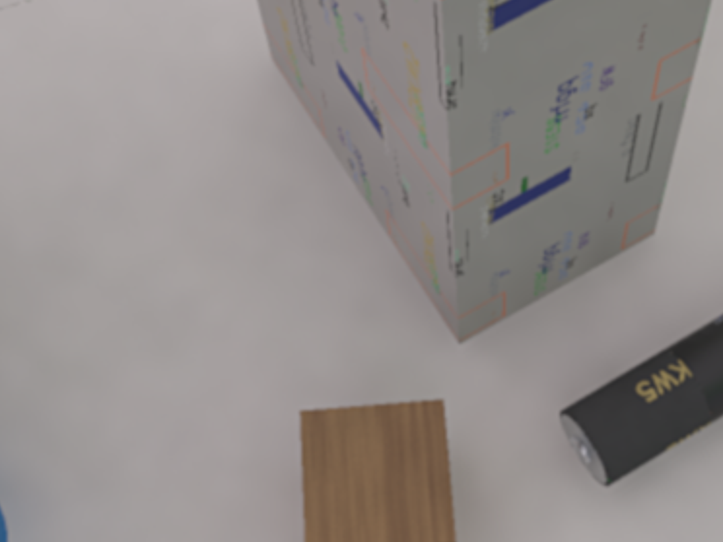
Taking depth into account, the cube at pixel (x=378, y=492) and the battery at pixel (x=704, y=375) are 8.2 centimeters apart.
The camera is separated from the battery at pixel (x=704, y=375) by 31.6 centimeters.
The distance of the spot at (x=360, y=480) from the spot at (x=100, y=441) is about 8.0 centimeters.
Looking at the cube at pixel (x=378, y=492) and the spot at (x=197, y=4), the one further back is the spot at (x=197, y=4).
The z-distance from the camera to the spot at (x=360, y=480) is 30.0 centimeters.
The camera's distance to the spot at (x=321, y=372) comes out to 34.7 centimeters.
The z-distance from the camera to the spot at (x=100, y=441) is 34.4 centimeters.
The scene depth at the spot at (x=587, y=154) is 29.2 centimeters.
